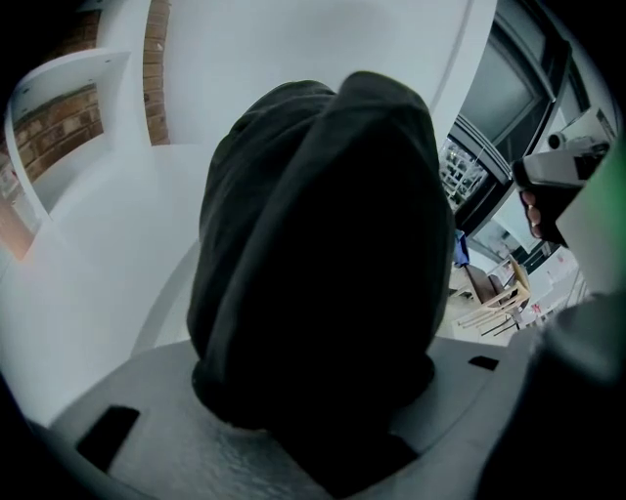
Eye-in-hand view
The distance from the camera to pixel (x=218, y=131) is 16.1 in.
